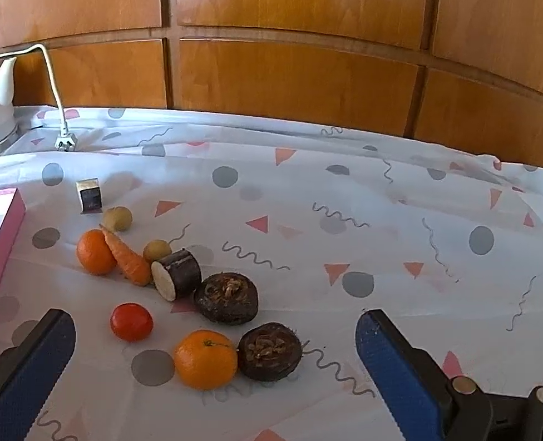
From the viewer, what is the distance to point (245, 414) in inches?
7.68

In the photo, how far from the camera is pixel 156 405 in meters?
0.19

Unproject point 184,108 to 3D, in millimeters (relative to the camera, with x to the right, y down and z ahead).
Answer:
(-134, -180, 512)

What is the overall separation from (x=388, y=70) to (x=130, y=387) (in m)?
0.50

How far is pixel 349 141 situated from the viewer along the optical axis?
1.663ft

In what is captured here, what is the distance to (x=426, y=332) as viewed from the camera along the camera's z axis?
0.859ft

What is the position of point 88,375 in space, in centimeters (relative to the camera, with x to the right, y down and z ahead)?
(-12.2, 10.9, 19.4)

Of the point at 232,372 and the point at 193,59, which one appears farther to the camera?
the point at 193,59

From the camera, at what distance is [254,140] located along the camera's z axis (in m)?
0.47

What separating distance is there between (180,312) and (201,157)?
0.22 meters

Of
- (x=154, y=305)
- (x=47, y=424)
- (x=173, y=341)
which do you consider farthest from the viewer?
(x=154, y=305)

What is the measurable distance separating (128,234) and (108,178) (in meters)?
0.11

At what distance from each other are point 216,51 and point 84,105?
0.842ft

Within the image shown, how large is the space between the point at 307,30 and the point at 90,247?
398 millimetres

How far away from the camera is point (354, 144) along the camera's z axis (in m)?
0.50

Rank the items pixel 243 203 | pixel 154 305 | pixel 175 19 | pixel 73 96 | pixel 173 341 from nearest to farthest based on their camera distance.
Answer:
pixel 173 341 < pixel 154 305 < pixel 243 203 < pixel 175 19 < pixel 73 96

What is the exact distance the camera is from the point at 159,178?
391 mm

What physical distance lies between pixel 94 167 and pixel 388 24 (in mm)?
448

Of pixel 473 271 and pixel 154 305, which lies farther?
pixel 473 271

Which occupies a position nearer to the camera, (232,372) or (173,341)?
(232,372)

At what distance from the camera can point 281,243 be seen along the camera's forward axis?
33.6cm

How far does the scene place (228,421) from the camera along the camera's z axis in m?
0.19

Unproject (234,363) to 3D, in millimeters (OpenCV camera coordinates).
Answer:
(-21, 91, 203)
